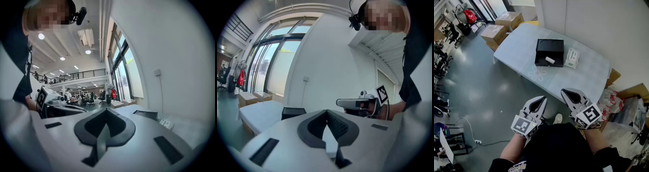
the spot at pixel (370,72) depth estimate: 46.4 in
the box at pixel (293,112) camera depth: 17.5 in
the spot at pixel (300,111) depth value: 19.4 in
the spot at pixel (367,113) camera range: 5.7 in
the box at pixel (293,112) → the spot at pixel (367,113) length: 23.8 in
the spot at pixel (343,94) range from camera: 39.8 in
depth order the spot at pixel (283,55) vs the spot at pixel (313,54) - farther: The spot at pixel (283,55)
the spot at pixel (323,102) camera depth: 37.1 in
